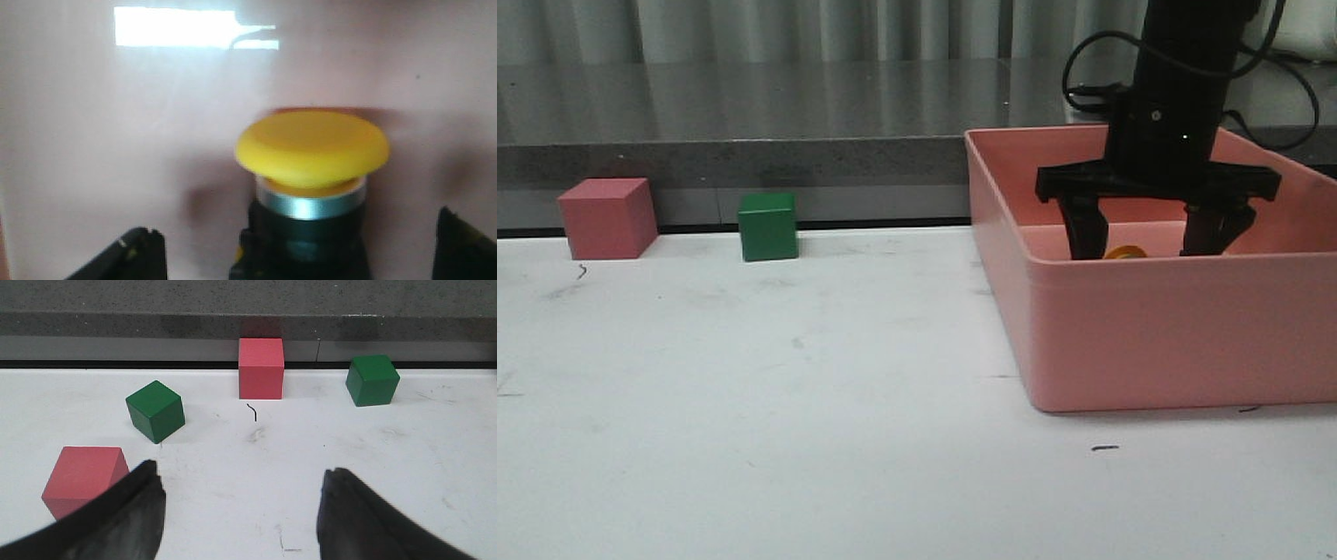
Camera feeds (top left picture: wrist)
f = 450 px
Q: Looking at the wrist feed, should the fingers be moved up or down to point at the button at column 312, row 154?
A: Up.
